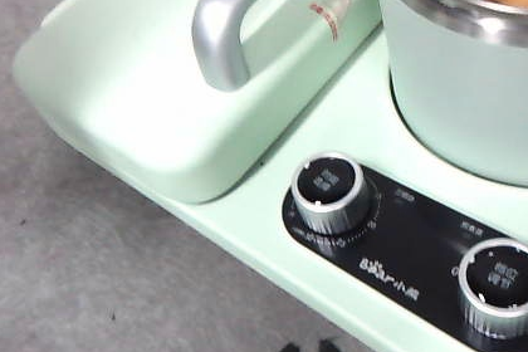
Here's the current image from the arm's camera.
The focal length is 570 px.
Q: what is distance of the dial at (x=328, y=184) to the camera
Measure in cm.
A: Depth: 24.9 centimetres.
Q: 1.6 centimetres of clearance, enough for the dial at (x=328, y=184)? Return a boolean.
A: False
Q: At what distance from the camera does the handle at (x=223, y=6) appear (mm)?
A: Somewhere near 252 millimetres.
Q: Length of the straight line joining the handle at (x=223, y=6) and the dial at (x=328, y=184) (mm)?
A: ~92 millimetres
